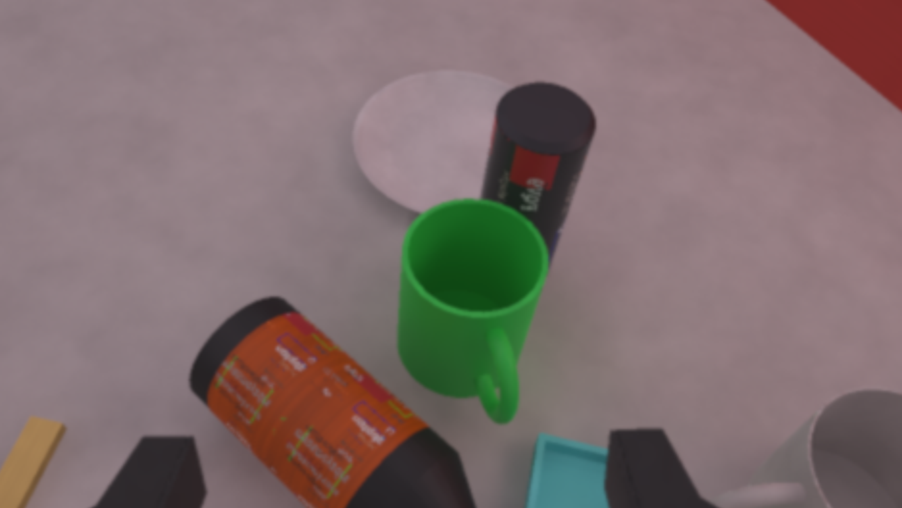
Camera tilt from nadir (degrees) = 37
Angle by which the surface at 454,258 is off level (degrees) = 90
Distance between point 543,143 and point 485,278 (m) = 0.11
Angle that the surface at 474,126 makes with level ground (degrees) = 0
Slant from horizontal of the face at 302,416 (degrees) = 22
